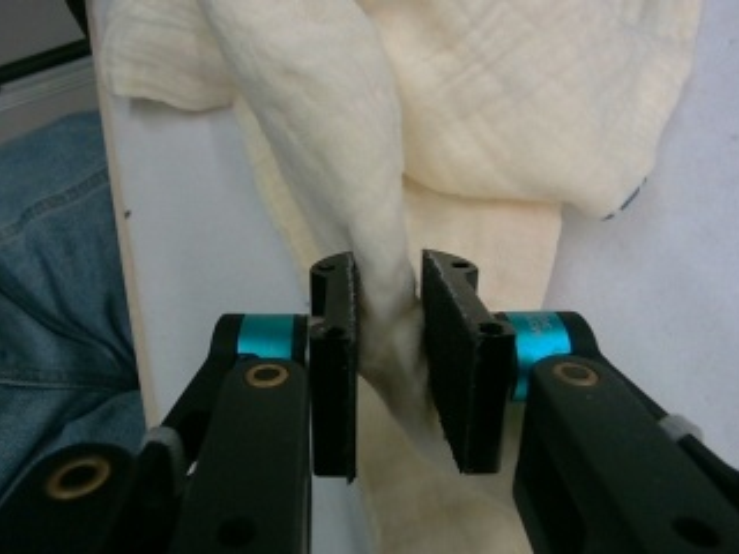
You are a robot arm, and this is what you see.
- Depth reading at pixel x=197, y=77, in cm? Leave out the unit.
= 19.1
- Which has the larger depth value, pixel x=361, y=236 or pixel x=479, y=259?
= pixel x=479, y=259
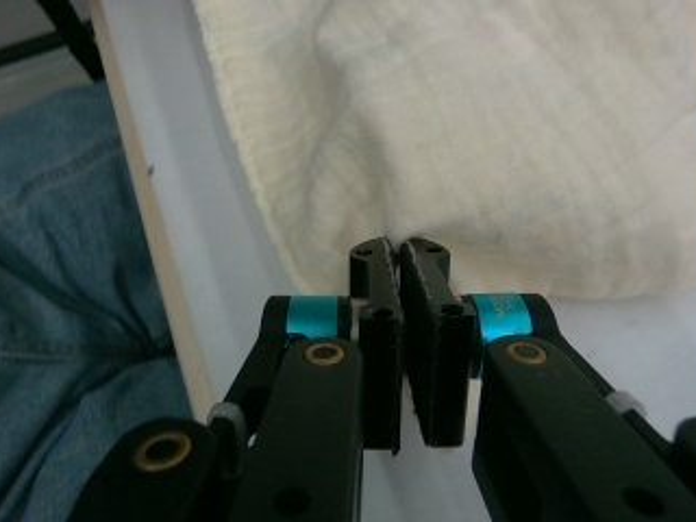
- Depth reading at pixel x=72, y=257, in cm? Leave out the unit.
= 27.6
- Which has the larger depth value, pixel x=527, y=490 or pixel x=414, y=164?
= pixel x=414, y=164
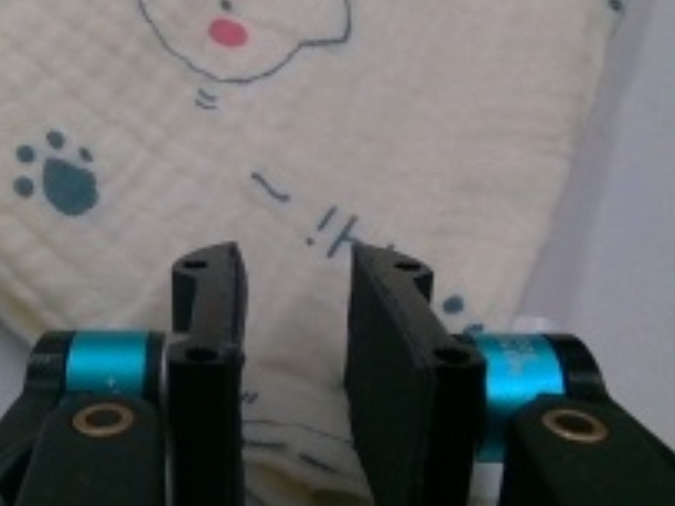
- Depth reading at pixel x=418, y=117, in cm? Leave out the unit.
= 14.7
- Which has the larger depth value, pixel x=464, y=487 or pixel x=114, y=246?
= pixel x=114, y=246
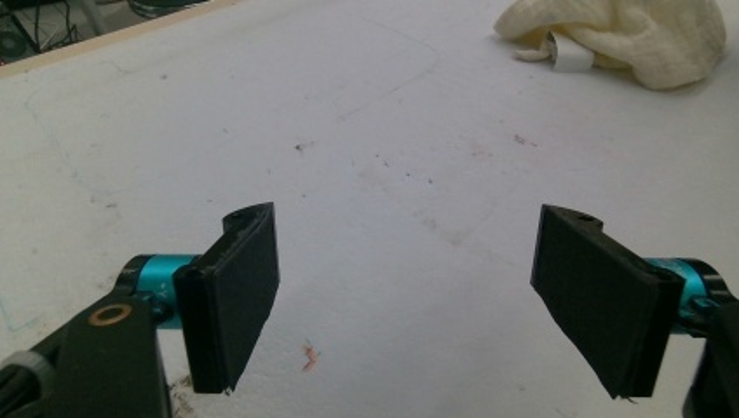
- Depth reading at pixel x=176, y=206, in cm? Leave out the unit.
= 21.9
- Which has the larger depth value, pixel x=178, y=79 or pixel x=459, y=218?
= pixel x=178, y=79
